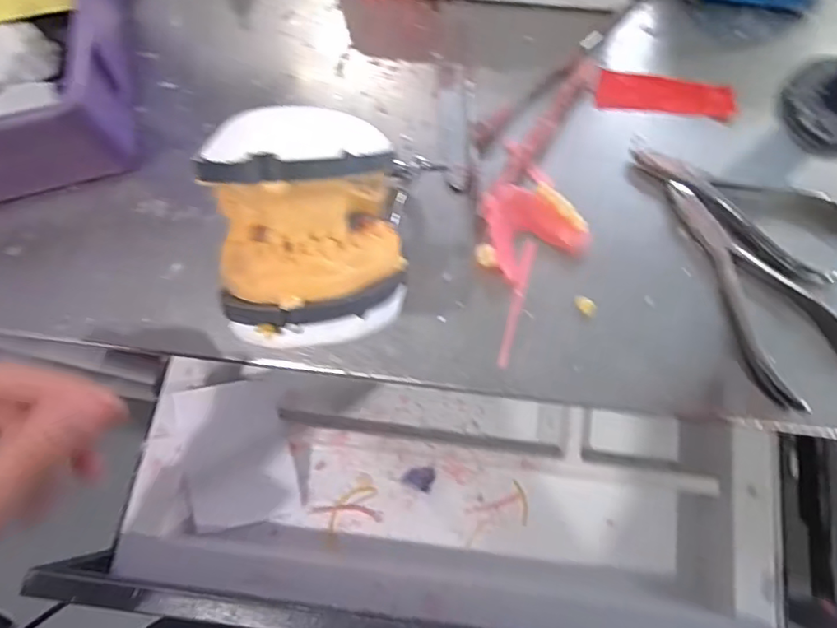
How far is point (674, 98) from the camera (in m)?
0.327
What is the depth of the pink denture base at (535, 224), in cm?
29.1
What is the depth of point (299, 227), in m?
0.180
